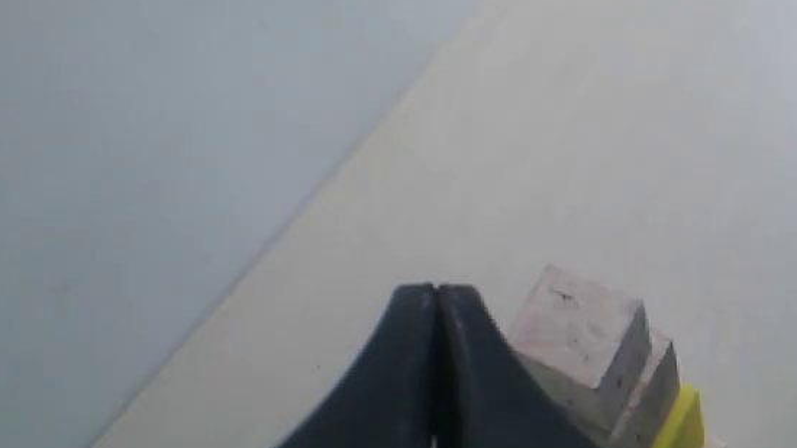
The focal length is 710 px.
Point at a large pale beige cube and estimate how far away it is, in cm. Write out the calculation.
Location: (577, 335)
Edge pixels: (516, 319), (640, 374)
Size in pixels = √((640 - 516)² + (374 - 319)²) = 136 px
Real size ≈ 5.2 cm
Distance from the camera = focal length × real size / size in pixels = 710 × 5.2 / 136 = 27.1 cm
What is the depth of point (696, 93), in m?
0.59
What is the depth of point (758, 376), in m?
0.45
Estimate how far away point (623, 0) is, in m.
0.69
